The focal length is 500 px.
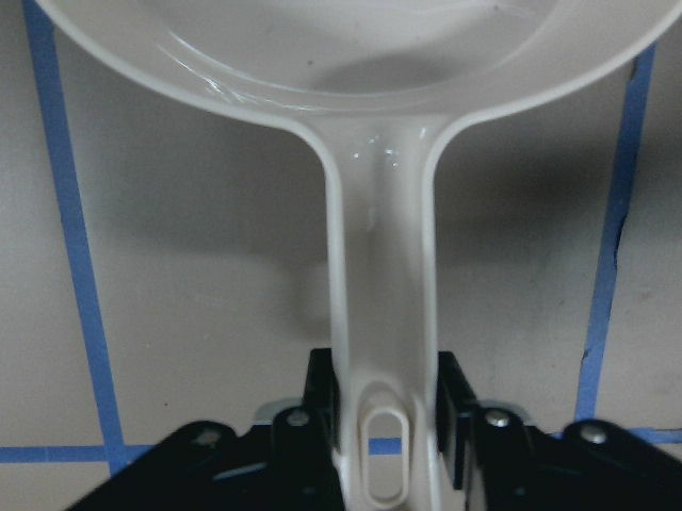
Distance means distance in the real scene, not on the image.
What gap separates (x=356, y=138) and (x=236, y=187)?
8.0 centimetres

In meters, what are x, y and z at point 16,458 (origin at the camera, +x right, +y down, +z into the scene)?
(-0.168, 0.103, 0.250)

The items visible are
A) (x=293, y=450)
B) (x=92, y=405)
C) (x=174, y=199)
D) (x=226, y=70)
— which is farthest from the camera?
(x=92, y=405)

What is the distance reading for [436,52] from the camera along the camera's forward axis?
19.0 centimetres

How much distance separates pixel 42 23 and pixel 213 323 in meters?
0.139

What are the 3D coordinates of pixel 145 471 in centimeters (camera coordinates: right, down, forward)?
(-3.8, 4.0, 9.1)

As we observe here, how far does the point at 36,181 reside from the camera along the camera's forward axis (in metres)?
0.209

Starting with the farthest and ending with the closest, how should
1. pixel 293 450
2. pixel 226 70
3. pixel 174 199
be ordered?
1. pixel 174 199
2. pixel 226 70
3. pixel 293 450

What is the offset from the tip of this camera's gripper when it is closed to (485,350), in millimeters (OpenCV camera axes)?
(54, 8, 81)

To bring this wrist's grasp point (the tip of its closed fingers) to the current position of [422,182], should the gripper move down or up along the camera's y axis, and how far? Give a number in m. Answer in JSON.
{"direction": "up", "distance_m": 0.060}

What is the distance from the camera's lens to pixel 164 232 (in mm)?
217

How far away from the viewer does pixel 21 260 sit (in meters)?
0.219

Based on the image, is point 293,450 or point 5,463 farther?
point 5,463

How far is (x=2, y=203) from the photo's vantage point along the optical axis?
21.1cm

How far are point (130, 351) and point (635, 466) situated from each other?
21.1cm

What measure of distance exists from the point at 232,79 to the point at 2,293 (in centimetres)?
14.4

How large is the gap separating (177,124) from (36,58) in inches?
2.29

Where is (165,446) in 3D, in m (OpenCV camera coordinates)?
(-0.037, 0.039, 0.100)

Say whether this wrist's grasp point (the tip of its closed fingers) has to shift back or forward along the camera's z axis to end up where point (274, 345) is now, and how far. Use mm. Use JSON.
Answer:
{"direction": "forward", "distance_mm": 76}

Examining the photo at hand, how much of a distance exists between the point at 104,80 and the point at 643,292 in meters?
0.253

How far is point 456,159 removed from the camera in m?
0.211

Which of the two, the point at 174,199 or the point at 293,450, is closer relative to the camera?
the point at 293,450

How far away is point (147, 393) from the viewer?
241 millimetres

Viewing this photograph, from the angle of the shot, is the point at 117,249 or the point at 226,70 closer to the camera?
the point at 226,70

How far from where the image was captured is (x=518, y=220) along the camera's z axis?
22.1cm

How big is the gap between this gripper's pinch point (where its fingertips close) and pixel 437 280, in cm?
7.9

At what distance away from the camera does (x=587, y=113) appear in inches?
8.17
